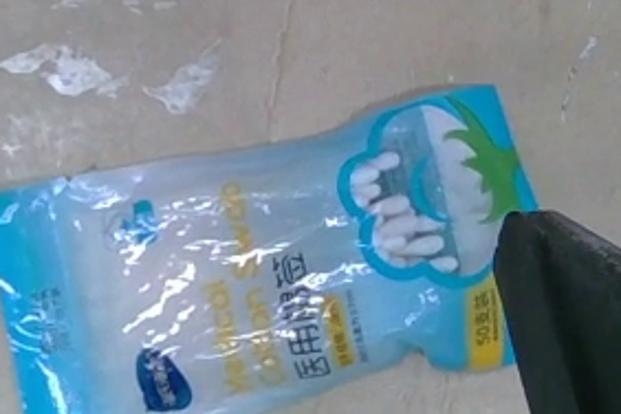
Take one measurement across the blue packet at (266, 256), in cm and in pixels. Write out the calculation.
Physical size ≈ 8.1 cm
Edge pixels: (242, 150), (300, 398)
Size in pixels = √((300 - 242)² + (398 - 150)²) = 255 px
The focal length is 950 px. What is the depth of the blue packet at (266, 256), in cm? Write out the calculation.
Depth = focal length · physical size / size in pixels = 950 · 8.1 / 255 = 30.2 cm
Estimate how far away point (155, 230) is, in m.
0.300
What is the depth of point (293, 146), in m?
0.310
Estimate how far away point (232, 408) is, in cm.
30.0
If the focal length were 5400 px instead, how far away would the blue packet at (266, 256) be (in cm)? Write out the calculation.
Depth = focal length · physical size / size in pixels = 5400 · 8.1 / 255 = 171.5 cm
